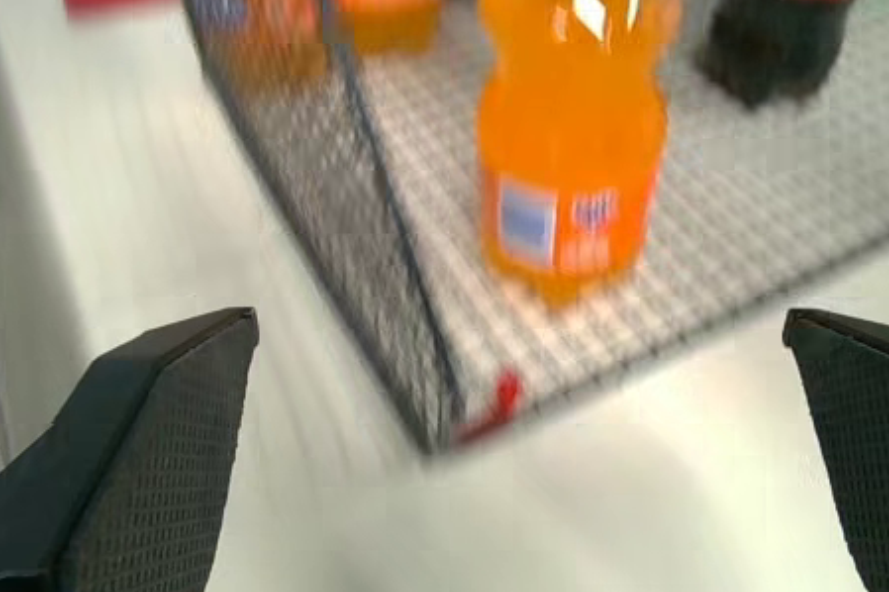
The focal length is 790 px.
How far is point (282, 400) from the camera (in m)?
0.28
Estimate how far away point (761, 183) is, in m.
0.35
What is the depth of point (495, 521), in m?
0.24
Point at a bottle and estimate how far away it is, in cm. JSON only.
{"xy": [579, 88], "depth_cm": 22.3}
